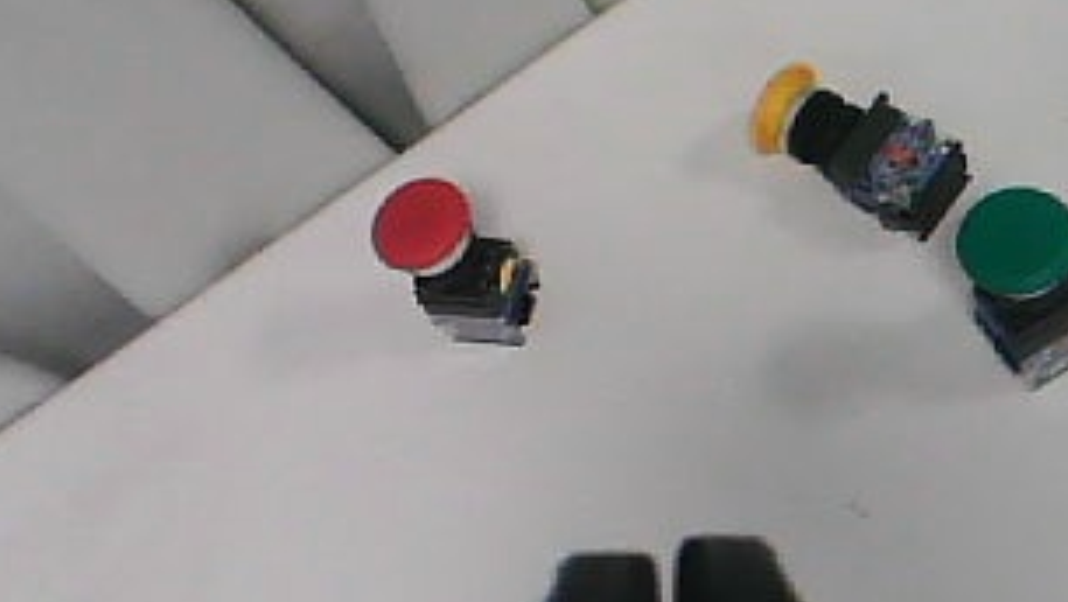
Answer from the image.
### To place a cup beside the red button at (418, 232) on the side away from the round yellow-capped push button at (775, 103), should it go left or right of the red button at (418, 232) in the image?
left

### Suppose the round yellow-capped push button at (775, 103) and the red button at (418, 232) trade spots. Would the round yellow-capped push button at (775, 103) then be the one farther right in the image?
no

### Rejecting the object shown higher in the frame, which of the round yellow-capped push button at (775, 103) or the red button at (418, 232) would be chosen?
the red button

